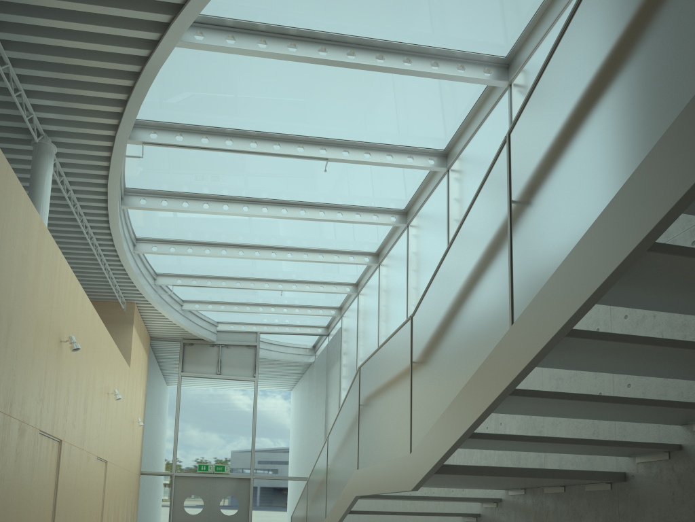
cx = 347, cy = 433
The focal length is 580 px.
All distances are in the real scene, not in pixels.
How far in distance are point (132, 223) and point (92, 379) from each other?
2.91 meters

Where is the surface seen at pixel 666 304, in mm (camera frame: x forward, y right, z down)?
(2461, 1360, -550)

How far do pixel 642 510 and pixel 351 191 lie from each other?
6739 mm

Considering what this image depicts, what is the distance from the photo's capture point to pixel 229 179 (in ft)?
27.3

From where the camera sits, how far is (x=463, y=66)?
6.15m

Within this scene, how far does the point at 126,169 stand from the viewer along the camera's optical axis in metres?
7.98

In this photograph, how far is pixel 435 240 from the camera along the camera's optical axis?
27.1 feet

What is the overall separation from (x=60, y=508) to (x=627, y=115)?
23.4 feet

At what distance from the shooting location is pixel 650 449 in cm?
363

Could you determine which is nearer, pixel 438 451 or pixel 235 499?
pixel 438 451

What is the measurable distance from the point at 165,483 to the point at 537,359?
1347 centimetres

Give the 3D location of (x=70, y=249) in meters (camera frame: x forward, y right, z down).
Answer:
(9.42, -4.53, -3.00)

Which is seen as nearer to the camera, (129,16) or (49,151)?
(129,16)

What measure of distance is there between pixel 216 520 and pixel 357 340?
602 cm

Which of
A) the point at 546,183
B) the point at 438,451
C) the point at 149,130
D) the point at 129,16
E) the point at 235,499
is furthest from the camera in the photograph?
the point at 235,499

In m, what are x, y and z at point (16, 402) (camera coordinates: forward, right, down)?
(5.38, -3.09, -0.30)

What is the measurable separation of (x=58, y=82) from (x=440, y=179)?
15.9 ft

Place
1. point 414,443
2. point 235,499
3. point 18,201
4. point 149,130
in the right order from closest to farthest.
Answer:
point 414,443
point 18,201
point 149,130
point 235,499

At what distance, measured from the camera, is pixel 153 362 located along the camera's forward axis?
15.0 m

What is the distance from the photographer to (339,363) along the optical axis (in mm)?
14353

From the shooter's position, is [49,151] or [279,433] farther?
[279,433]

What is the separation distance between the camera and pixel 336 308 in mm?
14506

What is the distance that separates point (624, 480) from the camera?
162 inches
